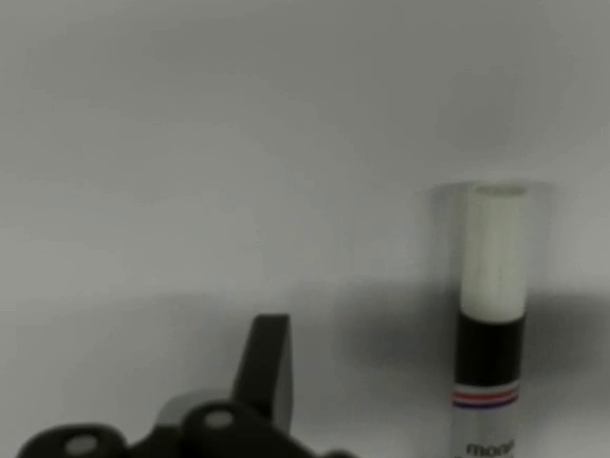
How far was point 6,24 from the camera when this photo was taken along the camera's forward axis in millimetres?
162

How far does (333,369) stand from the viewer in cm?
18.9

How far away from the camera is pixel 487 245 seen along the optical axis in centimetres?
16.4

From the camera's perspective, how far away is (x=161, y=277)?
18.1cm

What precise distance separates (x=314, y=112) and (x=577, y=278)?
0.07m

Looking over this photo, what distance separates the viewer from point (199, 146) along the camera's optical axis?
170 millimetres

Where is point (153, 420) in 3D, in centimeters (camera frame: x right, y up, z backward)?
(-3.7, -4.8, -19.4)

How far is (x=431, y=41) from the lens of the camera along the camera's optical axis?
162 mm

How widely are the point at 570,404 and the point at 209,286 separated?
96 mm

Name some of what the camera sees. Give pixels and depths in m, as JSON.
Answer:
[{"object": "marker", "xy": [492, 292], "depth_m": 0.166}]

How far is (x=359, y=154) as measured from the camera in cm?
17.1

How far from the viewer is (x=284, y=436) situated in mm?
112

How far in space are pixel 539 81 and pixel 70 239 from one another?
10.9 centimetres

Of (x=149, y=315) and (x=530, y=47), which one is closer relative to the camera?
(x=530, y=47)

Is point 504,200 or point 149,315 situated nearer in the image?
point 504,200

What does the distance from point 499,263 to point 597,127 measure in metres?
0.04

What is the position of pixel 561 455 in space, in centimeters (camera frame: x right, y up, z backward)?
(6.7, -5.9, -19.8)

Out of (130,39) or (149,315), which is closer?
(130,39)
